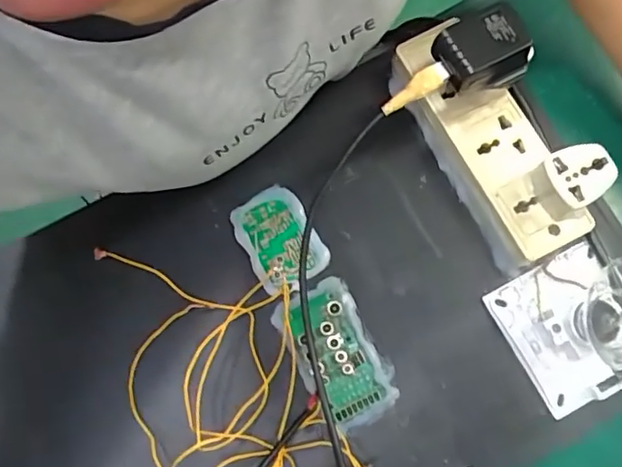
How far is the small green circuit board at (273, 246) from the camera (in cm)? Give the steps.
Edges: (246, 202), (298, 288)
Actual span ≈ 6.9 cm
Span in the image = sqrt((298 - 246)^2 + (288 - 202)^2) = 100 px
Focal length ≈ 570 px
Distance from the camera = focal length * actual span / span in the image = 570 * 6.9 / 100 = 39.3 cm
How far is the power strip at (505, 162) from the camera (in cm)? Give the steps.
Edges: (417, 35), (551, 252)
Actual span ≈ 17.4 cm
Span in the image = sqrt((551 - 417)^2 + (252 - 35)^2) = 255 px
Distance from the camera = focal length * actual span / span in the image = 570 * 17.4 / 255 = 38.9 cm
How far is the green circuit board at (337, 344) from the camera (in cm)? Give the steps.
Edges: (296, 295), (369, 423)
Actual span ≈ 9.5 cm
Span in the image = sqrt((369 - 296)^2 + (423 - 295)^2) = 147 px
Distance from the camera = focal length * actual span / span in the image = 570 * 9.5 / 147 = 36.8 cm
